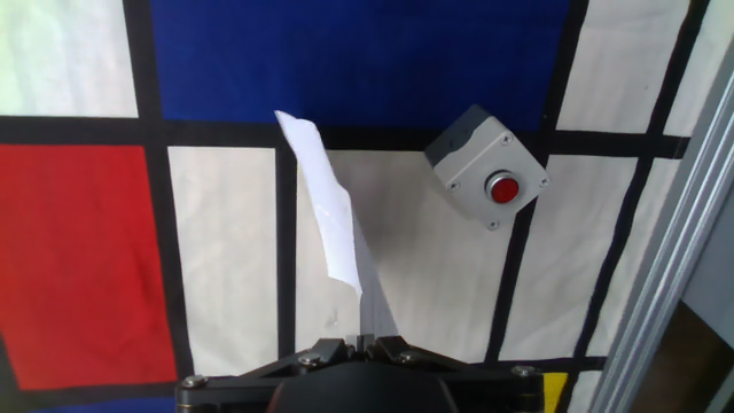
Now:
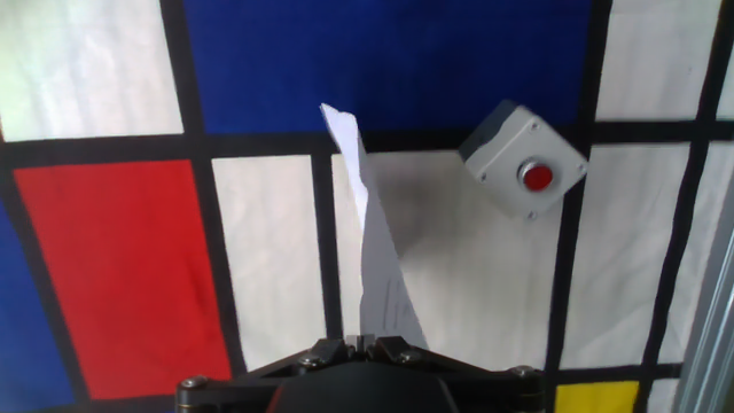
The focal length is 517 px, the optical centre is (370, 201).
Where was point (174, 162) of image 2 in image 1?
[126, 147]
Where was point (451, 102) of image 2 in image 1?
[421, 104]
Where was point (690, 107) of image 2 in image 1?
[642, 122]
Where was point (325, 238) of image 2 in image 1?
[283, 232]
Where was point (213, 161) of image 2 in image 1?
[169, 148]
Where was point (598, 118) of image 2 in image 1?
[558, 128]
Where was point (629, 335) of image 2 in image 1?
[564, 330]
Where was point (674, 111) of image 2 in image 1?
[628, 125]
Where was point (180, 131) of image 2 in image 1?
[134, 114]
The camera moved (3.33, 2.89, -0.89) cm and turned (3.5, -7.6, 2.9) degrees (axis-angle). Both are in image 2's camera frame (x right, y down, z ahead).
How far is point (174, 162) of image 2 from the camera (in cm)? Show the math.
In image 1: (126, 147)
Lens distortion: small
With the camera's turn undone = (126, 147) rotated by (-3.5, 7.6, -2.9) degrees = (205, 191)
Parallax in x = 205 − 174 = 31 px
Pixels from centre = 205 − 370 = -165 px
Depth = (focal length × move right − pixels from centre × move ahead) ÷ parallax = (517 × 3.33 − (-165) × (-0.89)) ÷ 31 = (1721.61 − 146.85) ÷ 31 = 1574.76 ÷ 31 = 50.8 cm
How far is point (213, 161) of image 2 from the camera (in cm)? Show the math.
In image 1: (169, 148)
Lens distortion: small
With the camera's turn undone = (169, 148) rotated by (-3.5, 7.6, -2.9) degrees = (244, 189)
Parallax in x = 244 − 213 = 31 px
Pixels from centre = 244 − 370 = -126 px
Depth = (focal length × move right − pixels from centre × move ahead) ÷ parallax = (517 × 3.33 − (-126) × (-0.89)) ÷ 31 = (1721.61 − 112.14) ÷ 31 = 1609.47 ÷ 31 = 51.9 cm
